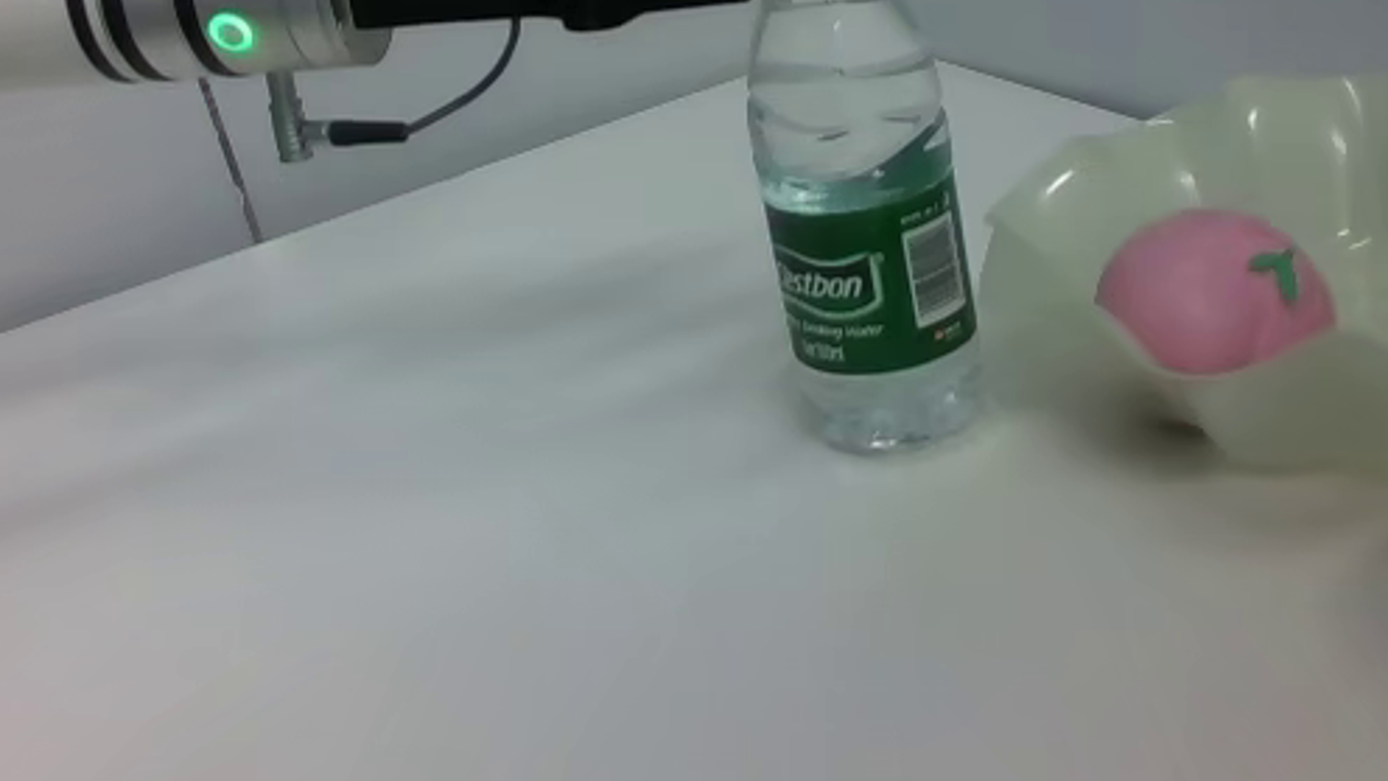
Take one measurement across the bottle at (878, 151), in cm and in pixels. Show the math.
Real size ≈ 5.9 cm
Opposite edges: (760, 175), (949, 138)
Size in pixels = sqrt((949 - 760)^2 + (175 - 138)^2) = 193 px
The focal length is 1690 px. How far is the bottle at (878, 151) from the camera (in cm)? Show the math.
Depth = focal length * real size / size in pixels = 1690 * 5.9 / 193 = 51.7 cm
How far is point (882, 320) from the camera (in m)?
0.512
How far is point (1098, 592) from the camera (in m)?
0.452
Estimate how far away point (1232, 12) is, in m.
0.693
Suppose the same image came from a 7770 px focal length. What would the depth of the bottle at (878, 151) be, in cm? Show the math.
Depth = focal length * real size / size in pixels = 7770 * 5.9 / 193 = 237.5 cm
